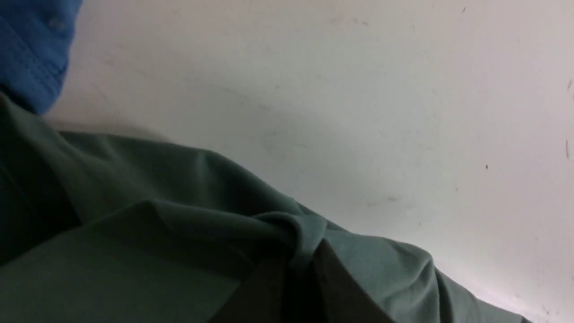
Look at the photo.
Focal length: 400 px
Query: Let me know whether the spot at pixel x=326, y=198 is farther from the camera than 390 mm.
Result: No
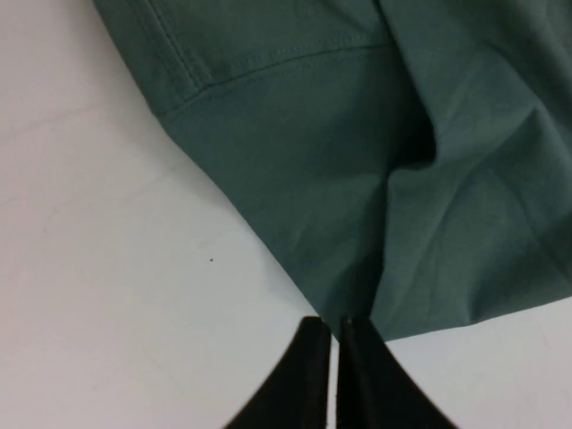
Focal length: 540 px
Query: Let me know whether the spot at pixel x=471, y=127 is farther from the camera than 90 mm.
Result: Yes
